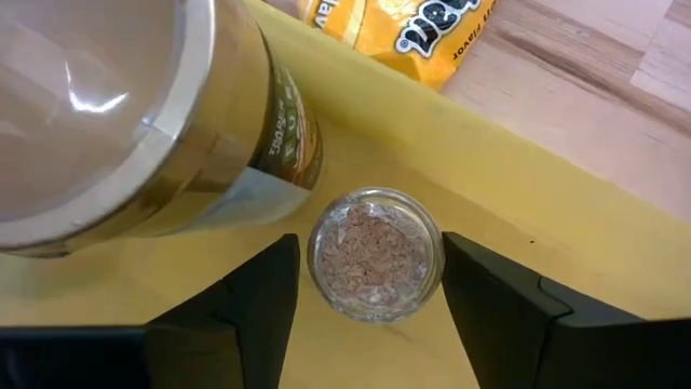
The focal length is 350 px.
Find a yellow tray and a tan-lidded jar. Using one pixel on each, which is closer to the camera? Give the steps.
Yellow tray: pixel (504, 195), depth ≈ 14.9 cm
Tan-lidded jar: pixel (375, 250), depth ≈ 9.5 cm
Depths: 9.5 < 14.9
Closer: tan-lidded jar
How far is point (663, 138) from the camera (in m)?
0.144
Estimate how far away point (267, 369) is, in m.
0.074
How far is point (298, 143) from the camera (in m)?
0.098
